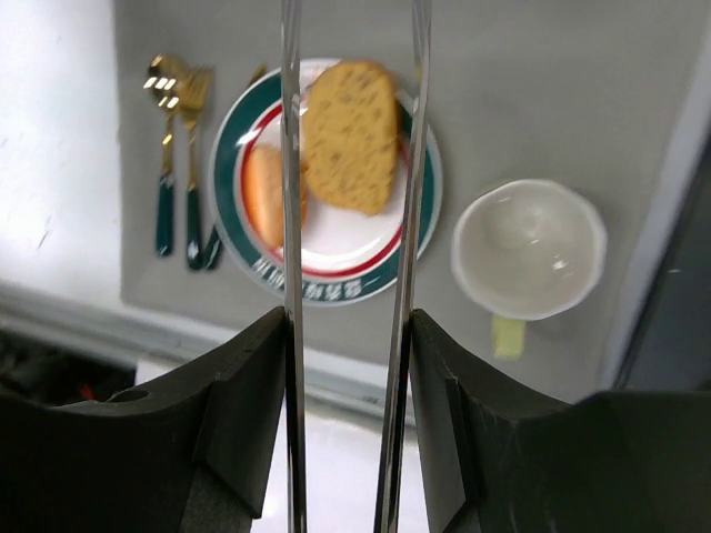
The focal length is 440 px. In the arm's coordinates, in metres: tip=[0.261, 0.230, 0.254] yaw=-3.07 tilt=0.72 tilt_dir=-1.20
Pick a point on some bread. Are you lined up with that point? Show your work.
Bread: pixel (351, 106)
Going straight down, the gripper lands at: (427, 238)
Offset right in the image ≈ -0.055 m
Offset up in the image ≈ 0.101 m
Image right, in the arm's axes = (cos(yaw), sin(yaw)) = (cos(-3.07), sin(-3.07)) = (-0.997, -0.072)
Image up, in the arm's axes = (-sin(yaw), cos(yaw)) = (0.072, -0.997)
Move = offset right × image right + offset up × image up = -0.055 × (-0.997, -0.072) + 0.101 × (0.072, -0.997) = (0.062, -0.097) m
Goal = tip + move = (0.261, 0.230) + (0.062, -0.097) = (0.323, 0.133) m
Distance to move = √(0.062² + (-0.097)²) = 0.115 m
Lined up (within 0.02 m)? 0.115 ≥ 0.02, so no
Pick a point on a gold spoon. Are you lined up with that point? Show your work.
Gold spoon: pixel (167, 69)
Going straight down, the gripper lands at: (427, 238)
Offset right in the image ≈ -0.230 m
Offset up in the image ≈ 0.143 m
Image right, in the arm's axes = (cos(yaw), sin(yaw)) = (cos(-3.07), sin(-3.07)) = (-0.997, -0.072)
Image up, in the arm's axes = (-sin(yaw), cos(yaw)) = (0.072, -0.997)
Move = offset right × image right + offset up × image up = -0.230 × (-0.997, -0.072) + 0.143 × (0.072, -0.997) = (0.240, -0.126) m
Goal = tip + move = (0.261, 0.230) + (0.240, -0.126) = (0.501, 0.104) m
Distance to move = √(0.240² + (-0.126)²) = 0.271 m
Lined up (within 0.02 m)? 0.271 ≥ 0.02, so no
